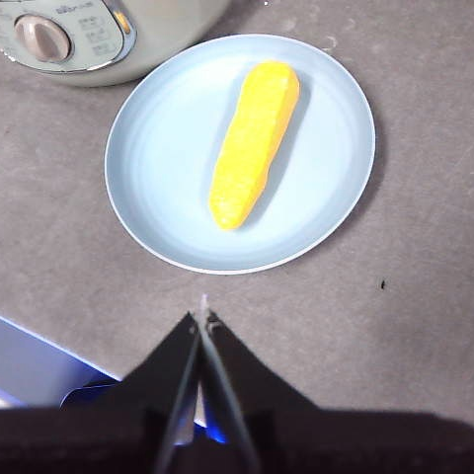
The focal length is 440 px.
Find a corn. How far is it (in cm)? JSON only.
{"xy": [254, 142], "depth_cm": 31.1}
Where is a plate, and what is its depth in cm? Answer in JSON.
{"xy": [154, 148], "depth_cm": 36.7}
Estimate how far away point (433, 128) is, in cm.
32.5
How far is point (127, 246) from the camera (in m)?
0.345
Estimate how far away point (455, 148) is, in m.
0.316
